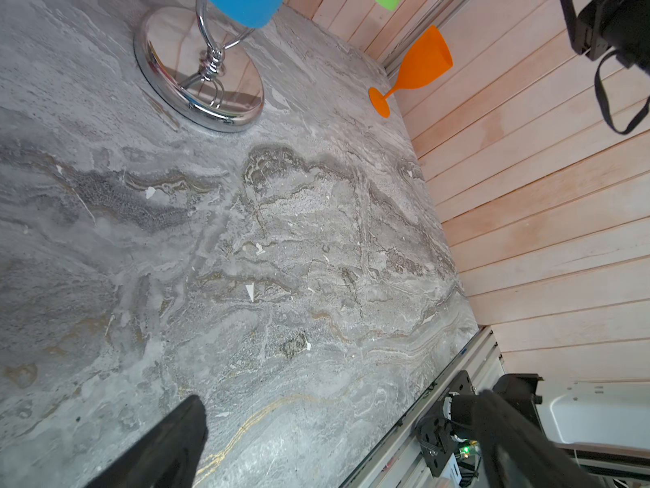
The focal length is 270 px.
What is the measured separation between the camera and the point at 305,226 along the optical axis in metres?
0.387

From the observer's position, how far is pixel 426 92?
2.456 ft

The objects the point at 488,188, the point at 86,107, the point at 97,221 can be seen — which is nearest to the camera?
the point at 97,221

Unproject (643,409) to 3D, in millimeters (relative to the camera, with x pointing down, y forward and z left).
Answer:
(175, 285, -362)

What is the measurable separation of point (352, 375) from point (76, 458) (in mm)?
265

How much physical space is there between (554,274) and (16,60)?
2.870ft

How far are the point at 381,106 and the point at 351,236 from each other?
1.257 ft

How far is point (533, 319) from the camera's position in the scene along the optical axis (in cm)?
62.7

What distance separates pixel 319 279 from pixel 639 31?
0.401m

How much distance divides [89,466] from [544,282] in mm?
791

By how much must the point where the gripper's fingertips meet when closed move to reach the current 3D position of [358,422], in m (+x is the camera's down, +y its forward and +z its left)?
(0.158, 0.246, -0.039)

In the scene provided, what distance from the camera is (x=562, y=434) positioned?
0.343 m

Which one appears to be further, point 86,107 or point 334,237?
point 334,237

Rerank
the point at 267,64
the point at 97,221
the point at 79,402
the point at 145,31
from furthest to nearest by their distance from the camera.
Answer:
1. the point at 267,64
2. the point at 145,31
3. the point at 97,221
4. the point at 79,402

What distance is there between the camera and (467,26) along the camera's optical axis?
661mm

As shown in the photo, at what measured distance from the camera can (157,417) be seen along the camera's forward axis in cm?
22.1

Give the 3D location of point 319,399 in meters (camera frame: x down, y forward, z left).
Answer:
(0.169, 0.315, 0.006)

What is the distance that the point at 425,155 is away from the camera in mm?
770

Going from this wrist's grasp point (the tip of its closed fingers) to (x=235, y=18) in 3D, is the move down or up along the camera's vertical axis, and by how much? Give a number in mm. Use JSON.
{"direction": "up", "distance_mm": 185}

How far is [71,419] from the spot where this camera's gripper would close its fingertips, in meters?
0.213

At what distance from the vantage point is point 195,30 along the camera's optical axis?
344mm

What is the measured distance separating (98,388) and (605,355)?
0.845 metres

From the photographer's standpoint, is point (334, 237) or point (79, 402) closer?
point (79, 402)

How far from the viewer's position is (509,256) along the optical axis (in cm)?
65.0

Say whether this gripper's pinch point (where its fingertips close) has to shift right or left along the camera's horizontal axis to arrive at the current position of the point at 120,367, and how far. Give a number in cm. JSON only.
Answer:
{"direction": "left", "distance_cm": 16.2}

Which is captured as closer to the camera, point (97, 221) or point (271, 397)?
point (97, 221)

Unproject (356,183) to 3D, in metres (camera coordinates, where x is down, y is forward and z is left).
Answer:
(-0.102, 0.498, -0.058)
